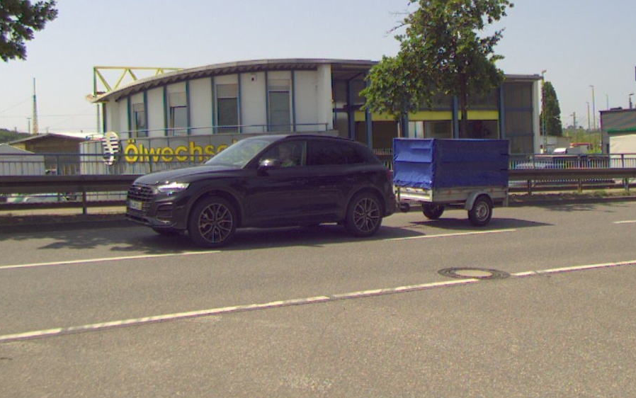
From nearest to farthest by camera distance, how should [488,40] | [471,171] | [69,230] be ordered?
[69,230], [471,171], [488,40]

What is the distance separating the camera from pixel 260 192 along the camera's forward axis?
1075cm

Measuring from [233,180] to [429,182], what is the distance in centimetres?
480

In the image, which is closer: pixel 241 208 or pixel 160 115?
pixel 241 208

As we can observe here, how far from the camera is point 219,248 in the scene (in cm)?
980

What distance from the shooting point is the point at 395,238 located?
36.6 ft

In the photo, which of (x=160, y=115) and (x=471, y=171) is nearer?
(x=471, y=171)

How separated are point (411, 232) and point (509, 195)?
3368 mm

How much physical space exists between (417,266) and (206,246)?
305 cm

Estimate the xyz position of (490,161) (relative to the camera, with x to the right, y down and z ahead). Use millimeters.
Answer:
(3481, -736, 14110)

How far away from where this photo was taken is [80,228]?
11.5m

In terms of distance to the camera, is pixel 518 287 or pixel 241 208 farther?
pixel 241 208

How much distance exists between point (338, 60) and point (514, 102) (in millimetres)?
12502

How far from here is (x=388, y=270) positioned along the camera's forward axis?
27.5 feet

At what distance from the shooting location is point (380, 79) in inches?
710

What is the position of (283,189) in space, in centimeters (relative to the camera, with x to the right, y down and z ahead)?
(-55, -15, 1118)

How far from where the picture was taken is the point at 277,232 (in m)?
11.0

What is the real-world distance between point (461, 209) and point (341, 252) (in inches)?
246

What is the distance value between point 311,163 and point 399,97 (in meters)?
9.12

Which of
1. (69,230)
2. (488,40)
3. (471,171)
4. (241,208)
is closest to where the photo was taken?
(241,208)

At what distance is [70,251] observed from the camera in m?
9.23

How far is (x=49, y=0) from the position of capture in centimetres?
1236

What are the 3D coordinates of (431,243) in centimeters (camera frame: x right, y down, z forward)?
(168, 63, 1037)
